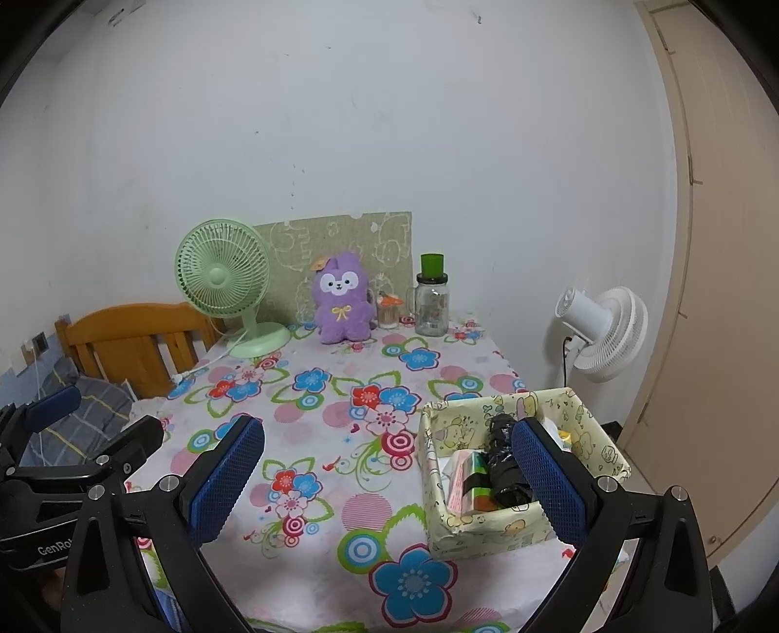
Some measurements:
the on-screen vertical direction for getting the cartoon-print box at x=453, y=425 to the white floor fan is up
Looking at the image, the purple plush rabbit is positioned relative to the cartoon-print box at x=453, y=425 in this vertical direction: up.
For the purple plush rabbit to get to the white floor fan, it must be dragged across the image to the right.
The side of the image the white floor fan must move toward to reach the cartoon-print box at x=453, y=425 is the left.
